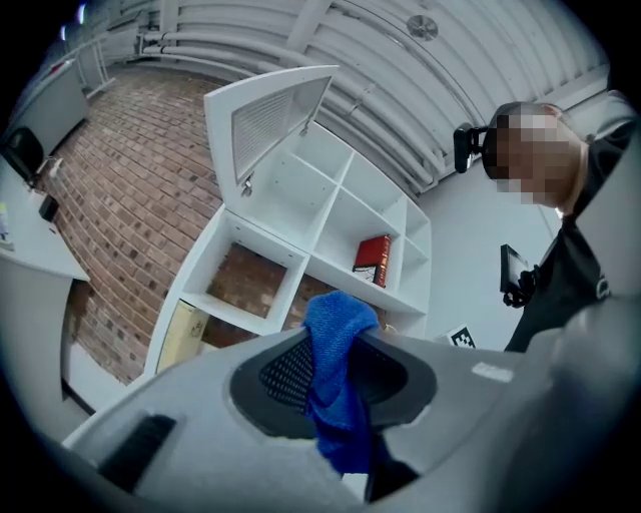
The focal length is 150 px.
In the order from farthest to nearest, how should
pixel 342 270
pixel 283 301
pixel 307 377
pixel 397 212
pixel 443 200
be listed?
pixel 443 200, pixel 397 212, pixel 342 270, pixel 283 301, pixel 307 377

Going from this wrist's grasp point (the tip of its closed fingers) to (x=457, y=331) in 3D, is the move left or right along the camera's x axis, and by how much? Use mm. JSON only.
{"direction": "right", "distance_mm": 213}

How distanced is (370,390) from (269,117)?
51.5 centimetres

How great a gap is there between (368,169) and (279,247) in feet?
2.239

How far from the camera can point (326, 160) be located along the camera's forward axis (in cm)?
81.1

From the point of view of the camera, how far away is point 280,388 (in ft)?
0.220

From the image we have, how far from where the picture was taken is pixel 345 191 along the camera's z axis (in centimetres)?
60.5

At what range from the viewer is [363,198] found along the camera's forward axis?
96.1cm

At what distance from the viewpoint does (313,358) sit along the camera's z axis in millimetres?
97

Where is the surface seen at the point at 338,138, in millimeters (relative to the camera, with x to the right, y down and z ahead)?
(71, -605, 678)

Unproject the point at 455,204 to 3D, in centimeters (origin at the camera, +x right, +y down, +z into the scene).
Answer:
(115.0, -43.6, 105.4)

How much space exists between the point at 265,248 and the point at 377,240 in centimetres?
52.9

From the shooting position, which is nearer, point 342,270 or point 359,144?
point 342,270

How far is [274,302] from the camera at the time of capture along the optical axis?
57.8 centimetres

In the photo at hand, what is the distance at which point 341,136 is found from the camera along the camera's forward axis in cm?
121.8

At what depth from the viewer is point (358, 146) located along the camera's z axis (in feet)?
4.137

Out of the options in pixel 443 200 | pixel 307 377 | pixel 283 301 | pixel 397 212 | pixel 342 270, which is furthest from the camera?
pixel 443 200

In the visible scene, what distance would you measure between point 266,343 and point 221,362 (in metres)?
0.029

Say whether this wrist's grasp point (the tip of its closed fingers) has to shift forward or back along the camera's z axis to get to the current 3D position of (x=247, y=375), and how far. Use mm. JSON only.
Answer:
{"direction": "back", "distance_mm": 59}

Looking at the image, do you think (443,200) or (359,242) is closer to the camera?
(359,242)

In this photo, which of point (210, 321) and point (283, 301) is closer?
point (283, 301)

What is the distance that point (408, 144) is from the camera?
1.163 meters

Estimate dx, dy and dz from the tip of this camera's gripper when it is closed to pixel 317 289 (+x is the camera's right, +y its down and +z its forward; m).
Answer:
(-0.041, 0.126, 0.659)

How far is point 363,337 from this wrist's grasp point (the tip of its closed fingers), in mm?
27

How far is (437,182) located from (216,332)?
196.3 centimetres

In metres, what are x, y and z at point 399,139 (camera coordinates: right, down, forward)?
(0.696, -1.072, 1.130)

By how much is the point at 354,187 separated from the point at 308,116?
489 millimetres
